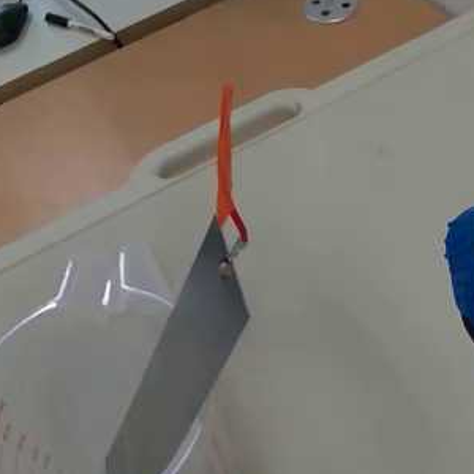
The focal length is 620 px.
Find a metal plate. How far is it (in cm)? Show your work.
Pixel: (326, 10)
Edges: (304, 6), (357, 6)
Apparent span = 357 - 304 = 53 px
Physical span: about 7.2 cm
Distance from the camera = focal length * physical span / apparent span = 620 * 7.2 / 53 = 84.2 cm
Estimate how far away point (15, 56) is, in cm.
87.0
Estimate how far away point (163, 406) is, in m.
0.215
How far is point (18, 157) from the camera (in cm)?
75.5
